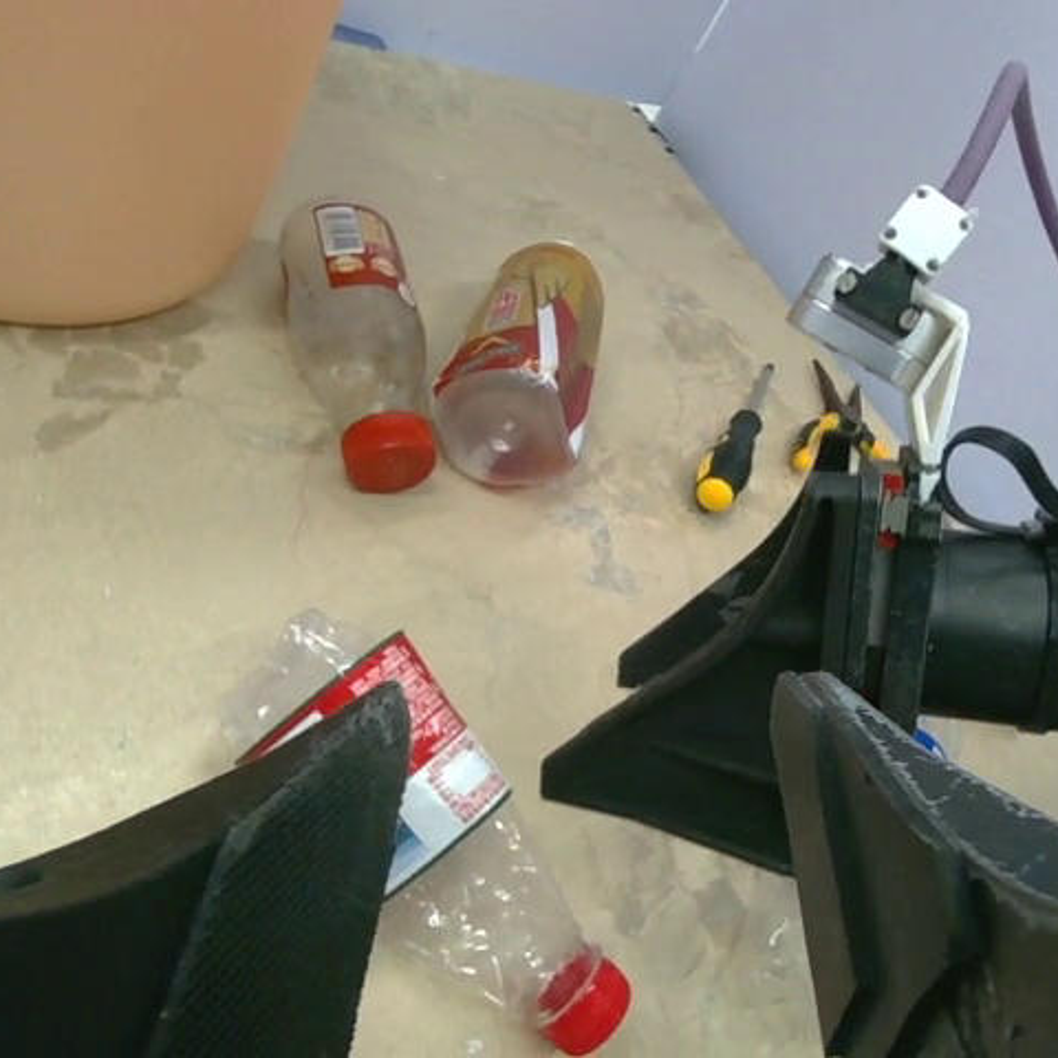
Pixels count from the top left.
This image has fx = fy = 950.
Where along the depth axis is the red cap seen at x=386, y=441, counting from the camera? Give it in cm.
About 40.9 cm
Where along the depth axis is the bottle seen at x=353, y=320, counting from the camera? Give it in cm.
About 42.9 cm
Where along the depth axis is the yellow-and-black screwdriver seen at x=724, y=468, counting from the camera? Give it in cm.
About 54.8 cm
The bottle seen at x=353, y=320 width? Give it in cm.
About 5.9 cm
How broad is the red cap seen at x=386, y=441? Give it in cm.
About 4.0 cm
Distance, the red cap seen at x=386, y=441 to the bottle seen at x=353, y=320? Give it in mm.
About 64 mm
